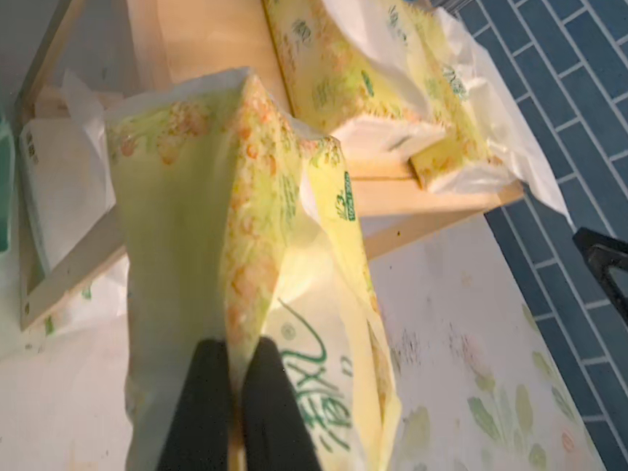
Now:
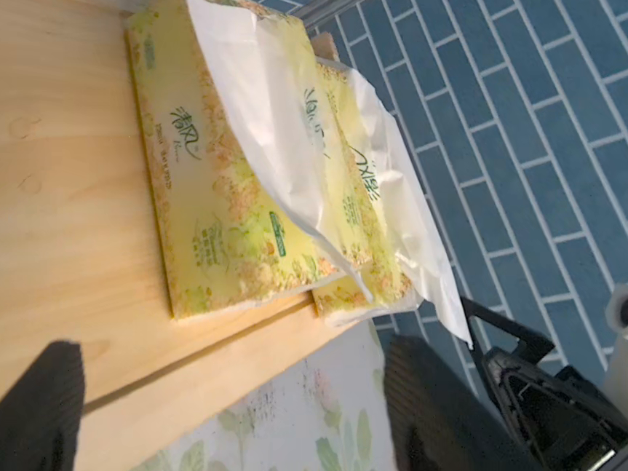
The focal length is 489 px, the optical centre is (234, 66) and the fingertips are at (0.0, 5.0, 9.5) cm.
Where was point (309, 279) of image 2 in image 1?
[394, 117]
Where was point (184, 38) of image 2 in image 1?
out of view
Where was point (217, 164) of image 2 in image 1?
[323, 43]
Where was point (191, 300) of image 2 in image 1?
[313, 129]
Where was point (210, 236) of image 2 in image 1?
[322, 88]
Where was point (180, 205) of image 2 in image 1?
[302, 78]
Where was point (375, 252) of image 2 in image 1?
[458, 123]
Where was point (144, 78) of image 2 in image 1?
[273, 11]
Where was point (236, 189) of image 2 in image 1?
[336, 56]
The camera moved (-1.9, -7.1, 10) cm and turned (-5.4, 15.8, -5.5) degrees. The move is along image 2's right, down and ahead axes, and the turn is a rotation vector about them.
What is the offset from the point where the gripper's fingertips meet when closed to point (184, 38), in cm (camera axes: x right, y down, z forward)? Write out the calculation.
Match in image 1: out of view, so can't triangulate
Depth ≈ 20.4 cm
Right of the camera = (x - centre x) * depth / focal length = (184 - 234) * 20.4 / 489 = -2.1 cm
Down from the camera = (y - centre y) * depth / focal length = (38 - 66) * 20.4 / 489 = -1.2 cm
From the fingertips = (right, down, depth) - fingertips = (-2.1, -1.2, 20.4) - (0.0, 5.0, 9.5) = (-2.1, -6.2, 10.9) cm
Between the fingers? no
